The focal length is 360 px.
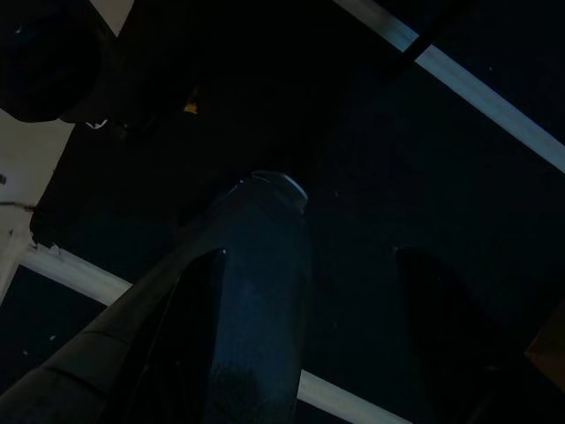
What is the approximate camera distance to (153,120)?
0.630 m

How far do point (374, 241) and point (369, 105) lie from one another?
241 mm

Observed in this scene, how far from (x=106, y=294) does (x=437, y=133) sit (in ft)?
2.241

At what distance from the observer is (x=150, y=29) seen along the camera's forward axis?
1.977 feet

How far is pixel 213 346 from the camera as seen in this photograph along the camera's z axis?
0.280 feet

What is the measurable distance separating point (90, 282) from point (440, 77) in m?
0.741

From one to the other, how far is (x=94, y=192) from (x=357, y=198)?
48.0 centimetres

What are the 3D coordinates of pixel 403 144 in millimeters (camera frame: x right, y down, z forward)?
(212, -110, 625)

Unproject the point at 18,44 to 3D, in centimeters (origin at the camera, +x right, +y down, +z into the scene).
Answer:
(-16.5, -10.2, 22.5)

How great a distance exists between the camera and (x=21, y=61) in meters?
0.234

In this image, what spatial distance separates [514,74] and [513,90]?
2.6 cm

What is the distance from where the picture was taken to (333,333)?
0.690 metres

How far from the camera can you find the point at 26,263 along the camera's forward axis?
706 millimetres

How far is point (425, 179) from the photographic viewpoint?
63.6 cm

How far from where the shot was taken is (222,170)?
641 mm

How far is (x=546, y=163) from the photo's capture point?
630mm

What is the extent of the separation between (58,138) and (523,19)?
2.705ft

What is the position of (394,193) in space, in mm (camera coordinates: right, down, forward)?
(200, -24, 641)
